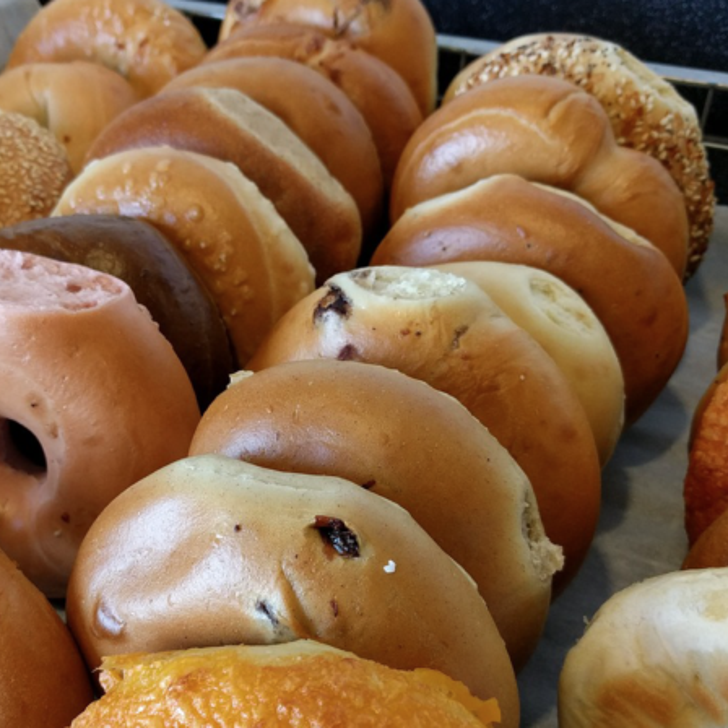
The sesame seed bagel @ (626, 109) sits 53.9 centimetres from the camera.
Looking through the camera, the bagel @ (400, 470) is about 35.3 centimetres away.
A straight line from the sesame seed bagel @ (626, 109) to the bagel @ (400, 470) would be 24.6 centimetres long.
